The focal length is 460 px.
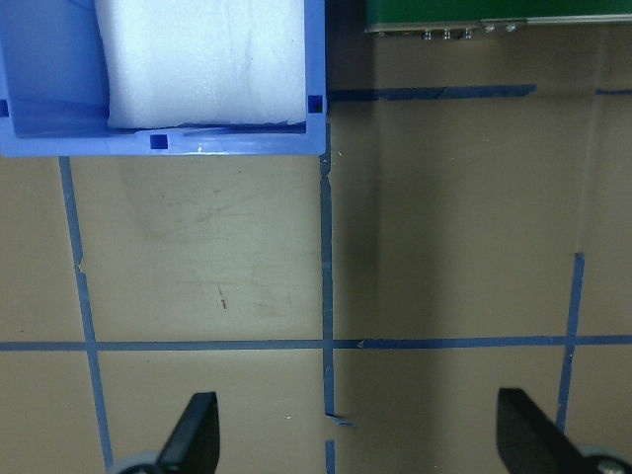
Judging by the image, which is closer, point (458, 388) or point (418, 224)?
point (418, 224)

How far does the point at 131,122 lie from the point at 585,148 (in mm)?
392

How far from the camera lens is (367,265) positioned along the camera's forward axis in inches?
17.09

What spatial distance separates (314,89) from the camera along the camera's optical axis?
0.267 m

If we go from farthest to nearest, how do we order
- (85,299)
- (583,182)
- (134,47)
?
1. (85,299)
2. (583,182)
3. (134,47)

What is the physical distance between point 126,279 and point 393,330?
264 mm

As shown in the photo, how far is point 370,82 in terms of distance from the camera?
1.289 feet

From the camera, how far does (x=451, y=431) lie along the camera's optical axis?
18.79 inches

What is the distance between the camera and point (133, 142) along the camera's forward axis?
10.69 inches

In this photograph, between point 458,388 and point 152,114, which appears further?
point 458,388

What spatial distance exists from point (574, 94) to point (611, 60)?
40mm

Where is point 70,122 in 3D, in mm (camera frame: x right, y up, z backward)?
(-181, 82, -331)

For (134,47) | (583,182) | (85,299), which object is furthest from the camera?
(85,299)

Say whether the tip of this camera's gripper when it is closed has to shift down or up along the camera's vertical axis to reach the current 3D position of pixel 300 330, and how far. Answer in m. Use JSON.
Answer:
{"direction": "down", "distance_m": 0.035}

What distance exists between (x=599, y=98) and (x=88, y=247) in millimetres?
482

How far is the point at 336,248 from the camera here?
43.0 cm

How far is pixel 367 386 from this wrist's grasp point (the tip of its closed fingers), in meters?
0.322

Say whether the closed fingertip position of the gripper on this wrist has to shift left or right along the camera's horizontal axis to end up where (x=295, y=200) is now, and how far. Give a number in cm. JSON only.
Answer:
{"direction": "left", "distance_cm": 3.4}

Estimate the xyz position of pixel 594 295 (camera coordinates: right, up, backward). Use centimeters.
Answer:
(26.4, -5.7, -43.8)

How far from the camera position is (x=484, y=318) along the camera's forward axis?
44.5 centimetres

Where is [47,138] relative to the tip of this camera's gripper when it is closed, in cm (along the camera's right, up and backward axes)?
(-17.7, 11.8, -11.7)

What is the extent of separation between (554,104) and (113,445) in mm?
553

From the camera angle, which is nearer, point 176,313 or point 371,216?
point 371,216

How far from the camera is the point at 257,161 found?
1.350 ft

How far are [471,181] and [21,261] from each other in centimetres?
43.2

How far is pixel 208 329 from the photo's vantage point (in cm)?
45.4

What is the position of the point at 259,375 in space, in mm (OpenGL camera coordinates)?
(-62, -142, -465)
